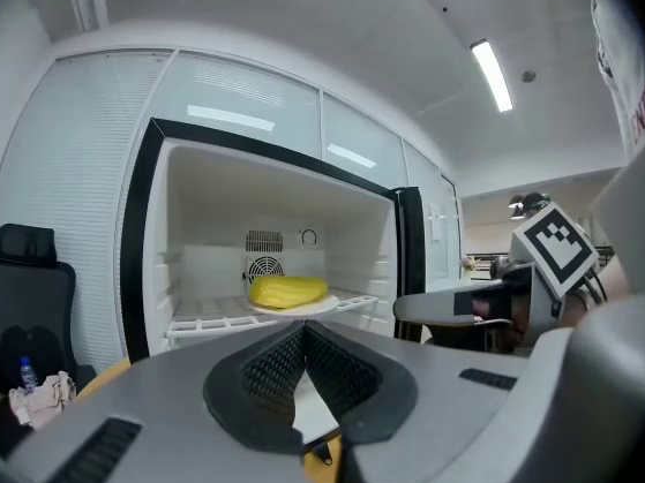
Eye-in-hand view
How wide is the corn @ 277,292 from the gripper's point of view?
A: 79 millimeters
B: 43 millimeters

B: 43 millimeters

